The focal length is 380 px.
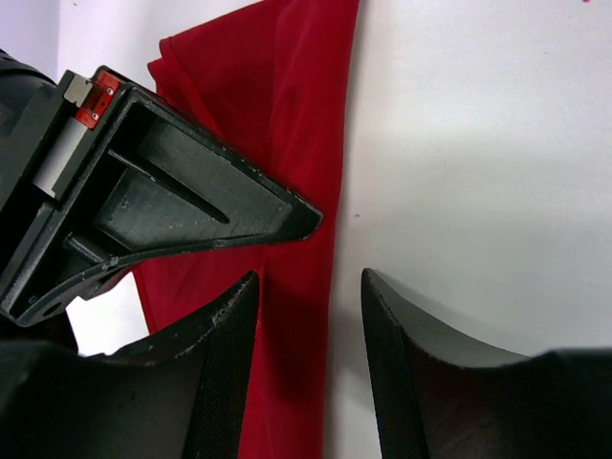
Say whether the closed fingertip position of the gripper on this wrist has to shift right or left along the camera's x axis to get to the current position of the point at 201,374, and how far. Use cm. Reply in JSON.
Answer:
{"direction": "left", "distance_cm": 2.0}

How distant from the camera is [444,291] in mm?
129

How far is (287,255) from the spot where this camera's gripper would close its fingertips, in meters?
0.02

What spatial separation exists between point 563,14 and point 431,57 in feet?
0.13

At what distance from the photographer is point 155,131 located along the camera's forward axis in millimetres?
134

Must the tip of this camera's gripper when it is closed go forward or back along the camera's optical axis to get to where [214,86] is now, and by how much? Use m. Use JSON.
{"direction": "forward", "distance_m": 0.055}

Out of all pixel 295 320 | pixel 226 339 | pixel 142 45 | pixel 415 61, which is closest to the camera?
pixel 226 339

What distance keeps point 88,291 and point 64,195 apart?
0.193 ft

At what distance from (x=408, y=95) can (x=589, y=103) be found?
5.7 centimetres

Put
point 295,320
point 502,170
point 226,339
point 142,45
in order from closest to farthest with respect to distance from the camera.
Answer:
1. point 226,339
2. point 502,170
3. point 295,320
4. point 142,45

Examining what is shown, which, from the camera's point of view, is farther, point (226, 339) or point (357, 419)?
point (357, 419)

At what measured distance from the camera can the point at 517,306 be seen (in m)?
0.11

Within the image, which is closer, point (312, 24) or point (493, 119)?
point (493, 119)

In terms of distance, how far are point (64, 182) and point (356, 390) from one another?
135 mm

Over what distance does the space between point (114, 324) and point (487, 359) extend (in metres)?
0.36

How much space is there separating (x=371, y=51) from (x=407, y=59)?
0.02 meters

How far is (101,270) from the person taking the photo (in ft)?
0.44

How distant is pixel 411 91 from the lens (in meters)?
0.14

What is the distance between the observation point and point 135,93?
0.12 metres

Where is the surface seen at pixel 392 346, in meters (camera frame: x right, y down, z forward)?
(0.020, 0.028, 0.092)

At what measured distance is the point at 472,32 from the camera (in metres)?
0.12

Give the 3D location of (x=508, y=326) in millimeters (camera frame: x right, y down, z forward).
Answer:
(61, 30, 115)

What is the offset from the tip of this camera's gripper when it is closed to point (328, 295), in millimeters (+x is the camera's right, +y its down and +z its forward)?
(9, 8, 10)

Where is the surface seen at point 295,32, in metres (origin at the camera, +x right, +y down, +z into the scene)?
(-0.007, -0.086, 0.161)

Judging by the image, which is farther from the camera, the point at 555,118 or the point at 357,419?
the point at 357,419

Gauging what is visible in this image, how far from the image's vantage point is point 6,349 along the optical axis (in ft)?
0.12

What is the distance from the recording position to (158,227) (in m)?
0.14
